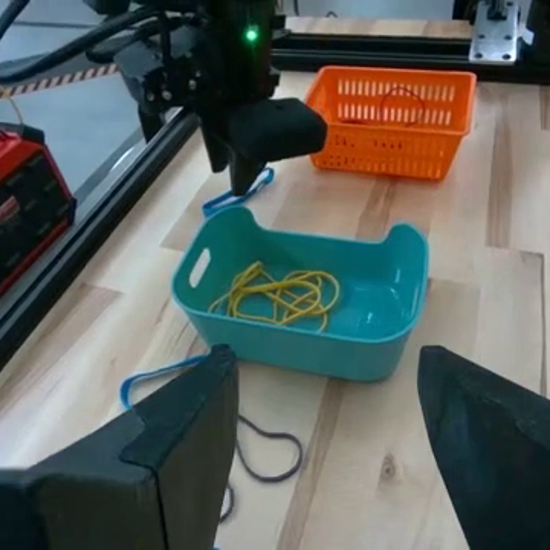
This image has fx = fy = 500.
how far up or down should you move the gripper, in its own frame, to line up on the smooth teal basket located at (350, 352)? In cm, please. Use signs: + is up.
-8.0
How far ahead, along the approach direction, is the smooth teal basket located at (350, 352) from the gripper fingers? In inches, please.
6.1
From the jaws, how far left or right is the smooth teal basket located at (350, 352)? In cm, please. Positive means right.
+2.6
